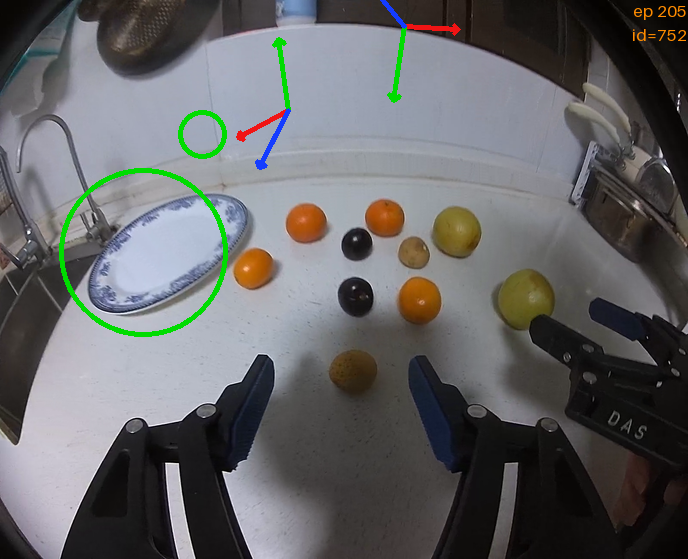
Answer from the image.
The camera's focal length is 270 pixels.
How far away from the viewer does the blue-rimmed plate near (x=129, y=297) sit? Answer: 196mm.
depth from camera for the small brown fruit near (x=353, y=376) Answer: 144mm.
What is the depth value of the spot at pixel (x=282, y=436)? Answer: 135mm.
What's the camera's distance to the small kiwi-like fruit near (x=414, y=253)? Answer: 223mm.
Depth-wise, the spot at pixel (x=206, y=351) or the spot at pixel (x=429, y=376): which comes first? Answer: The spot at pixel (x=429, y=376).
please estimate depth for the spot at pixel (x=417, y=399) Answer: 98mm.
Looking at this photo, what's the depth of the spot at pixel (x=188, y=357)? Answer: 168mm.
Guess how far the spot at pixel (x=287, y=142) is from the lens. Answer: 350mm.
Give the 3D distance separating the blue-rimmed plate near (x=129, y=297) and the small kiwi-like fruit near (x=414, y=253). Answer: 273mm.
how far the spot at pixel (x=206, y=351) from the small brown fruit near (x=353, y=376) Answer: 110mm.
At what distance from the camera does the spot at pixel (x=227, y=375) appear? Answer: 161mm.
